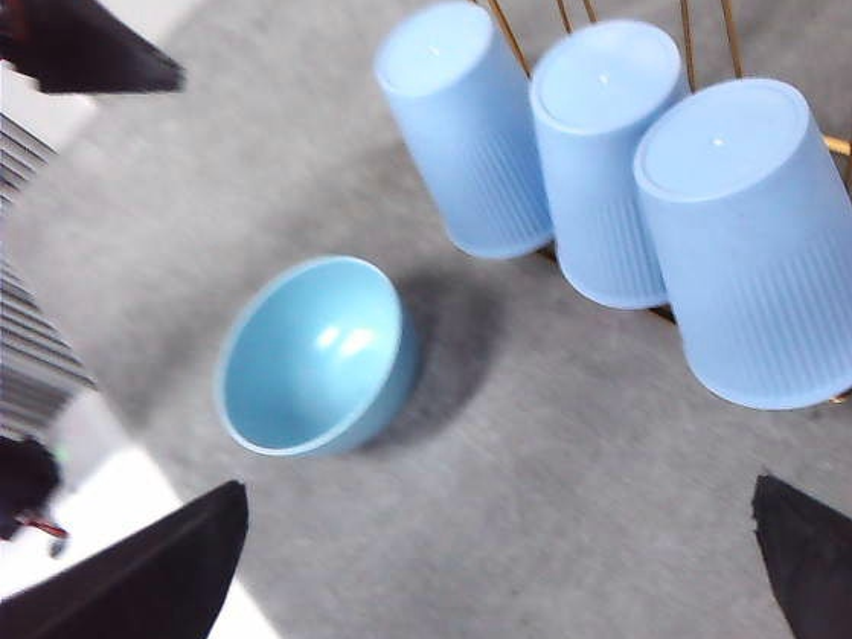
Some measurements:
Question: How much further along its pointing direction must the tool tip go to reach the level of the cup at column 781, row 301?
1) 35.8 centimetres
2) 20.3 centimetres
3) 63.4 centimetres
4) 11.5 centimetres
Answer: 4) 11.5 centimetres

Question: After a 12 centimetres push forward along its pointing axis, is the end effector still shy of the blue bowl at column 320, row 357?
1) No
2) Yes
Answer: 2) Yes

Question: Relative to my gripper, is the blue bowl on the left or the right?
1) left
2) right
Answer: 1) left

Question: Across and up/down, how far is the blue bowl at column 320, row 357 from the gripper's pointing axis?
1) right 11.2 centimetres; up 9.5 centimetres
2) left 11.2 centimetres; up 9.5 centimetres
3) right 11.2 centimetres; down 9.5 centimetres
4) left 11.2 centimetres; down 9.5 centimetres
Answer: 4) left 11.2 centimetres; down 9.5 centimetres

